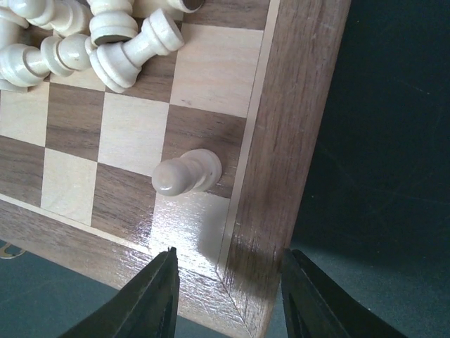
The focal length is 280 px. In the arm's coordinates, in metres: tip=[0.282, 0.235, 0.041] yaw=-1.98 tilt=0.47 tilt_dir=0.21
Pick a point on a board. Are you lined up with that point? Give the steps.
Board: pixel (83, 146)
Where the gripper would land: (235, 257)
Offset right in the picture ≈ -0.068 m
Offset up in the picture ≈ 0.042 m
Picture right, in the arm's axes = (cos(yaw), sin(yaw)) = (cos(-1.98), sin(-1.98)) = (-0.398, -0.917)
Picture up, in the arm's axes = (-sin(yaw), cos(yaw)) = (0.917, -0.398)
Move = offset right × picture right + offset up × picture up = -0.068 × (-0.398, -0.917) + 0.042 × (0.917, -0.398) = (0.066, 0.046) m
Target = tip + move = (0.282, 0.235) + (0.066, 0.046) = (0.348, 0.281) m
Length of the move = √(0.066² + 0.046²) = 0.080 m
Lined up (within 0.02 m)? 0.080 ≥ 0.02, so no
